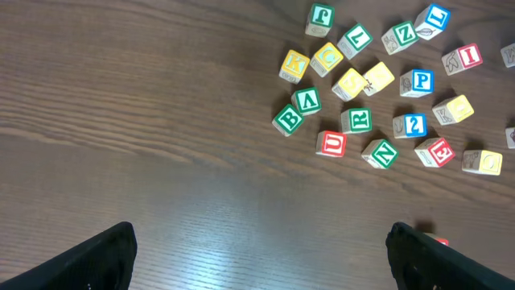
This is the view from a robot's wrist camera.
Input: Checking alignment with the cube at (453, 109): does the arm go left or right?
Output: Right
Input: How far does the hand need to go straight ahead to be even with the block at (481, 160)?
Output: 235mm
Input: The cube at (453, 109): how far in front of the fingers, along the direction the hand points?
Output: 268mm
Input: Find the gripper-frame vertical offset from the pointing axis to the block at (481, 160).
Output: 100mm down
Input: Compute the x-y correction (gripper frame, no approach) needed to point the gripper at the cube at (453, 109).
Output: 264mm right; 39mm down
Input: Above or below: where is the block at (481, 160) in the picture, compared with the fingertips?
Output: Above
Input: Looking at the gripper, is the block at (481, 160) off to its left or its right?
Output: Right
